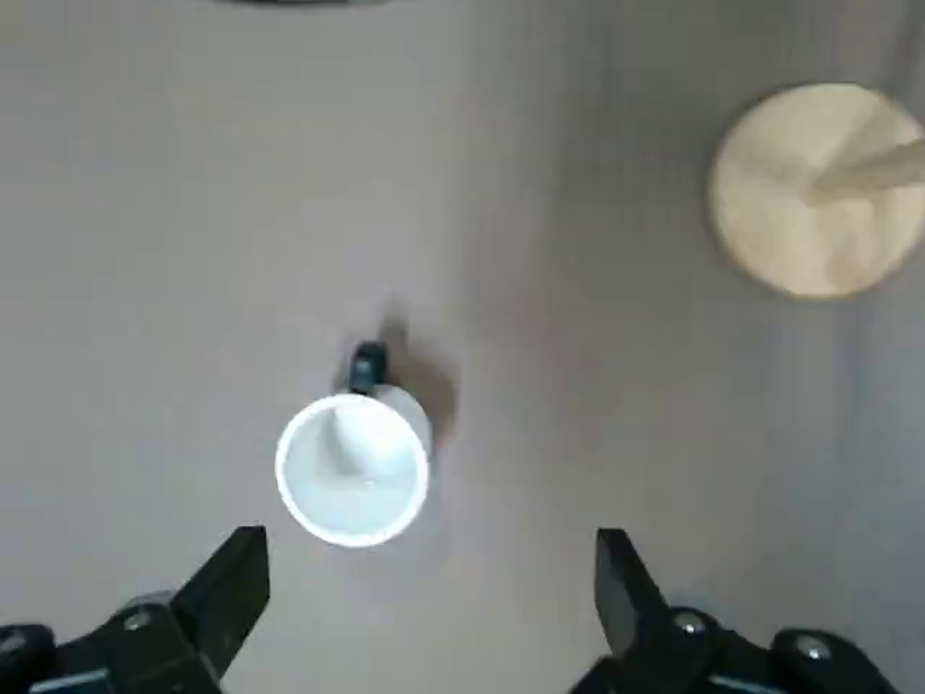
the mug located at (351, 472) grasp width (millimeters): 115
